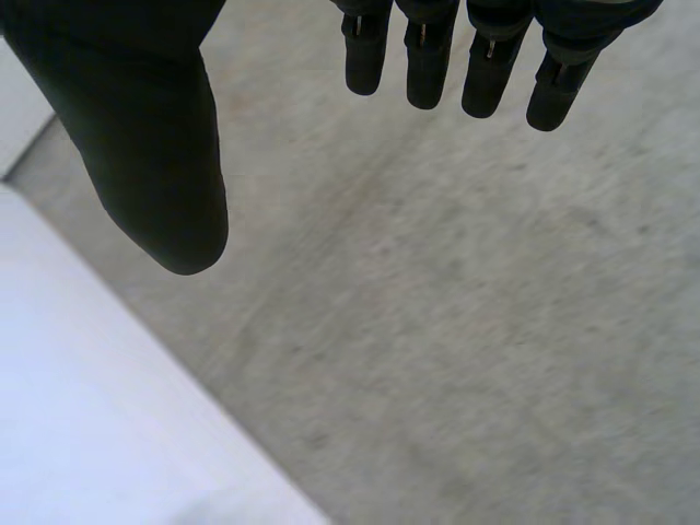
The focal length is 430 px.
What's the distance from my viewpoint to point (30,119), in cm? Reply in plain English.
The depth of point (30,119) is 80.3 cm.

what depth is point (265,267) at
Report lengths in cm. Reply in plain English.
From the lens, point (265,267) is about 69.3 cm away.

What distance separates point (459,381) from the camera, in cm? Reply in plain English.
Point (459,381) appears at a camera distance of 60.4 cm.

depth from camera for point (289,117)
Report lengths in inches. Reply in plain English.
Point (289,117) is at a depth of 28.5 in.

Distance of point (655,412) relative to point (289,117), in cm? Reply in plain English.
The distance from point (289,117) to point (655,412) is 68.2 cm.

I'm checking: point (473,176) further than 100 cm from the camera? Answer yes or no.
no

